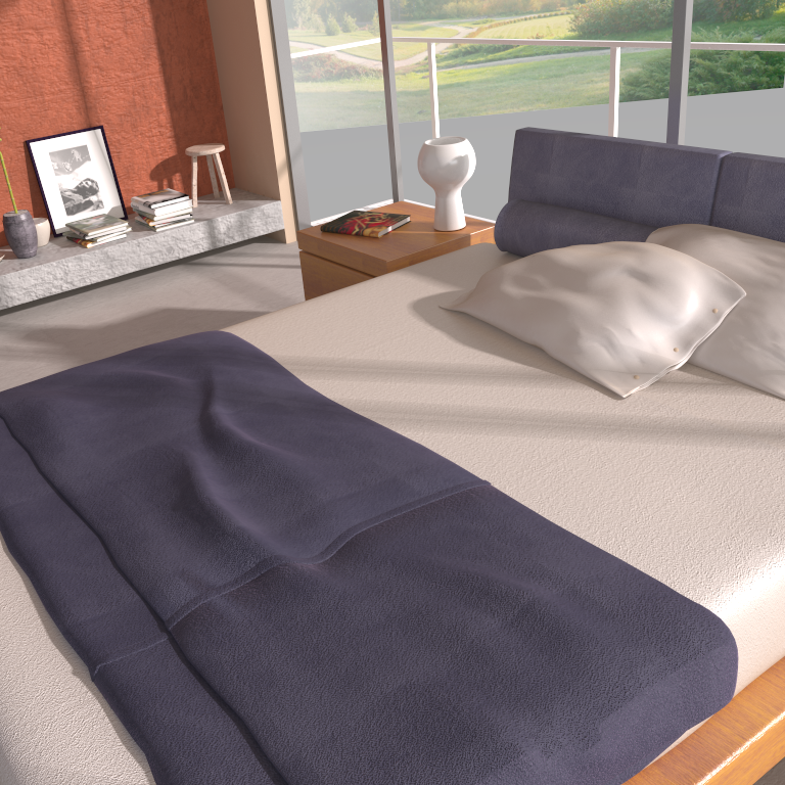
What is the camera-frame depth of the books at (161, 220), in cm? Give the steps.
Edges: (136, 220), (193, 218)
True span parallel to the image plane ~ 32.8 cm
Span in pixels = sqrt((193 - 136)**2 + (220 - 218)**2) = 57 px
Focal length ~ 910 px
Distance from the camera = focal length * true span / span in pixels = 910 * 32.8 / 57 = 523.6 cm
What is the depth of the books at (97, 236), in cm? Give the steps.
Edges: (64, 234), (130, 231)
True span parallel to the image plane ~ 37.6 cm
Span in pixels = sqrt((130 - 64)**2 + (234 - 231)**2) = 66 px
Distance from the camera = focal length * true span / span in pixels = 910 * 37.6 / 66 = 518.4 cm
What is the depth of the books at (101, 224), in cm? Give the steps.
Edges: (69, 234), (126, 221)
True span parallel to the image plane ~ 33.4 cm
Span in pixels = sqrt((126 - 69)**2 + (234 - 221)**2) = 58 px
Distance from the camera = focal length * true span / span in pixels = 910 * 33.4 / 58 = 524.0 cm
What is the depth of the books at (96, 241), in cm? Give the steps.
Edges: (67, 238), (126, 233)
True span parallel to the image plane ~ 33.6 cm
Span in pixels = sqrt((126 - 67)**2 + (238 - 233)**2) = 59 px
Distance from the camera = focal length * true span / span in pixels = 910 * 33.6 / 59 = 518.2 cm
